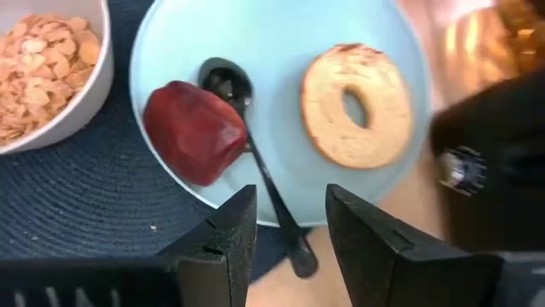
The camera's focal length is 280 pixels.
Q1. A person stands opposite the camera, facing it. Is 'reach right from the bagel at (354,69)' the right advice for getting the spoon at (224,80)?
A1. yes

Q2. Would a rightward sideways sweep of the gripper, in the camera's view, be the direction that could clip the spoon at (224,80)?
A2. no

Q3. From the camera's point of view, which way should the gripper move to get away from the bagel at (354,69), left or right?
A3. left

